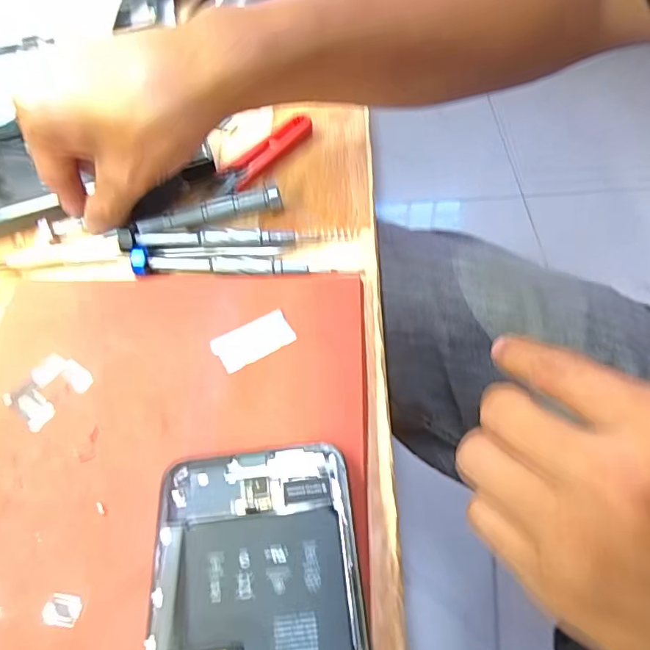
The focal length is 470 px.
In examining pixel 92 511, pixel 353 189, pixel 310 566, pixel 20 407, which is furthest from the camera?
pixel 353 189

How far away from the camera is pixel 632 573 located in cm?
13.2

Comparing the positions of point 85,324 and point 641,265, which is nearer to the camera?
point 85,324

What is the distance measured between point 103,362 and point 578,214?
53.75 inches

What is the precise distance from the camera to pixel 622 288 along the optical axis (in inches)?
51.55

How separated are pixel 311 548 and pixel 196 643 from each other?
0.049 metres

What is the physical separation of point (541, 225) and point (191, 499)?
1.342 metres

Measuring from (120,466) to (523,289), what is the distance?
28.3cm

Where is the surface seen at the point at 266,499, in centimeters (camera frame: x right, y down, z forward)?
(-2.3, 7.0, 19.0)

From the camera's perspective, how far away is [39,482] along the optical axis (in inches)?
7.99

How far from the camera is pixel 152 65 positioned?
0.215 m

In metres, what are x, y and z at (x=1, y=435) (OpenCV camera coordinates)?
(-0.148, 0.050, 0.216)

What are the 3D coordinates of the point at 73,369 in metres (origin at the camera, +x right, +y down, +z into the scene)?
(-0.124, 0.022, 0.235)

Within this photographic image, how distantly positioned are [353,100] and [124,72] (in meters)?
0.124

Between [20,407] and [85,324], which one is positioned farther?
[85,324]

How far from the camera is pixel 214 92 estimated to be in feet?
0.740

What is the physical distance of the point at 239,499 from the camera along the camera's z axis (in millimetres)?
193

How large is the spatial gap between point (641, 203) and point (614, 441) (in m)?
1.397

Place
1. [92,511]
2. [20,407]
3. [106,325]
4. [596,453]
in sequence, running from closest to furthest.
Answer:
[596,453] < [92,511] < [20,407] < [106,325]

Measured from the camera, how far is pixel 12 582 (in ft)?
0.596

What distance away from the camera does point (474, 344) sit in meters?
0.340

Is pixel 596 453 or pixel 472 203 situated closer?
pixel 596 453

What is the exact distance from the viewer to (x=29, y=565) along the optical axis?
18.5cm
